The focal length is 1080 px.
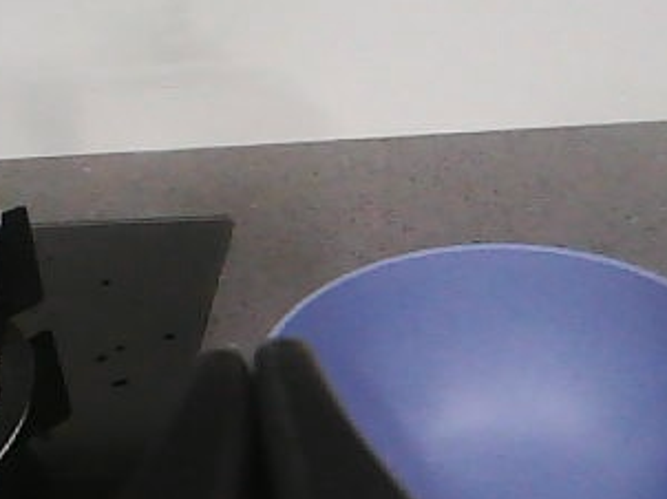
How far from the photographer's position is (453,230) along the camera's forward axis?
56.0cm

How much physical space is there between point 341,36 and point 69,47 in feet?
0.54

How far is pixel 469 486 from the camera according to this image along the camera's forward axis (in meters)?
0.39

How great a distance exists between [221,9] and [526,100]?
19.4 cm

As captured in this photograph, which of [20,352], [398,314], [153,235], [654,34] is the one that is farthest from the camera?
[654,34]

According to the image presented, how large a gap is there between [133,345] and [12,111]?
24.3 cm

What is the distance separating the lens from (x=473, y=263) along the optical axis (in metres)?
0.40

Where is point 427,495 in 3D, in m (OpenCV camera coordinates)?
(0.031, 0.083, 0.385)

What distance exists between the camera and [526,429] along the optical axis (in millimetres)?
406

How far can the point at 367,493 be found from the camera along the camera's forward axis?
0.09m

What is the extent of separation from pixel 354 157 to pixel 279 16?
0.10 meters

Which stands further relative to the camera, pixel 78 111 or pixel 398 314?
pixel 78 111

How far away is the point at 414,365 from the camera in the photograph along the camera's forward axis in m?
0.40

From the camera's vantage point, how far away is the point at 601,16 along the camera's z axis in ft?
2.09

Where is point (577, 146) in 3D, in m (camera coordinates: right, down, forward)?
(0.140, -0.060, 0.631)

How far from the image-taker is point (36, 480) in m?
0.41

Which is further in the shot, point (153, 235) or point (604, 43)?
point (604, 43)

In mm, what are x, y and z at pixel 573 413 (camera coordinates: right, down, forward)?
(85, 58, 404)

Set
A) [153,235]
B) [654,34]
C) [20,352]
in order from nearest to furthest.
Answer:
1. [20,352]
2. [153,235]
3. [654,34]

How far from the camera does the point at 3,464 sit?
1.371ft

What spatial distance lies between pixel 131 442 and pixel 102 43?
0.964 ft

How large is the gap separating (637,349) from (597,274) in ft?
0.09
